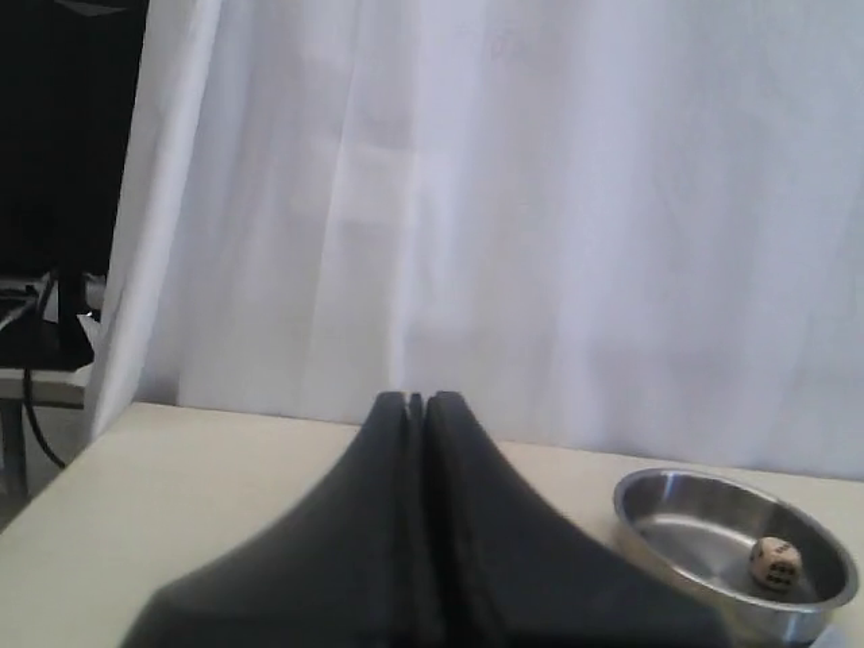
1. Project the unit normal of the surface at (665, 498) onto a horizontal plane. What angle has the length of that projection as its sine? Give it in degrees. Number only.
69
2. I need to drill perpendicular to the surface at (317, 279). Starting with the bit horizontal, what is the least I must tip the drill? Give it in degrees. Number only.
3
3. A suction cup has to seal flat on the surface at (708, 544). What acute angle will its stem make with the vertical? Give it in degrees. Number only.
1
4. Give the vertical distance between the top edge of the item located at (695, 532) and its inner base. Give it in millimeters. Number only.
42
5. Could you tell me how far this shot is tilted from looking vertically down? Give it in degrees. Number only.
73
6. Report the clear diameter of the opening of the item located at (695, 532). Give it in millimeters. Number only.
169
